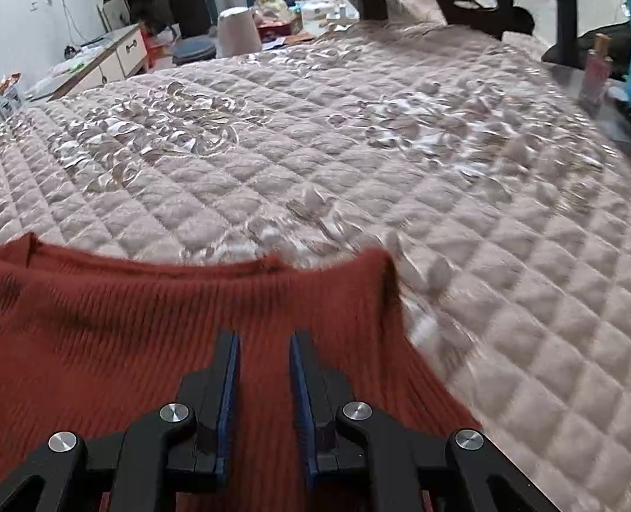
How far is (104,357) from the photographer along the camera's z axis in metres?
0.132

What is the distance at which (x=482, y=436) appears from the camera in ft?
0.232

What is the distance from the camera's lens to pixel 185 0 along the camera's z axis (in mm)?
2781

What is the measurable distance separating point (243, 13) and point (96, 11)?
2.186m

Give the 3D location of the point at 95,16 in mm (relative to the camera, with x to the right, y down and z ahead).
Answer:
(-1691, -1953, 2077)

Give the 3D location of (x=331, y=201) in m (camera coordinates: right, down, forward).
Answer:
(0.010, -0.033, 0.224)

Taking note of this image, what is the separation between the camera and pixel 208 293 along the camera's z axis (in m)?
0.150

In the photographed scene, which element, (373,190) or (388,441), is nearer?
(388,441)

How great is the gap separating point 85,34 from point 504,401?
3.110 metres

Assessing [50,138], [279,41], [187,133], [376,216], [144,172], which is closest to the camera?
[376,216]

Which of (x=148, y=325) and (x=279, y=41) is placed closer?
(x=148, y=325)

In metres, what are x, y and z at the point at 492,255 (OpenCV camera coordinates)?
(0.100, 0.000, 0.190)

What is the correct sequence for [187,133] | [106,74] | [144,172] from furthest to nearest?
[106,74] > [187,133] > [144,172]

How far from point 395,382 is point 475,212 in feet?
0.433

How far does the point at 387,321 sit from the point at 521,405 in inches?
3.03

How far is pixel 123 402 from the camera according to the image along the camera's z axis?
117 mm

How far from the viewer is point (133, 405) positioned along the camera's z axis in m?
0.117

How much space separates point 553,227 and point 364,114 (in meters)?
0.176

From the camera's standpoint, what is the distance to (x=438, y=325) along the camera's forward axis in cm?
16.5

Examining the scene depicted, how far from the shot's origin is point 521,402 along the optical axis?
0.447ft

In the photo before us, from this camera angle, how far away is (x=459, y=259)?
190 millimetres

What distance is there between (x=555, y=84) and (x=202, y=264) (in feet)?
1.389

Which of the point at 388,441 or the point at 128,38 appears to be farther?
the point at 128,38
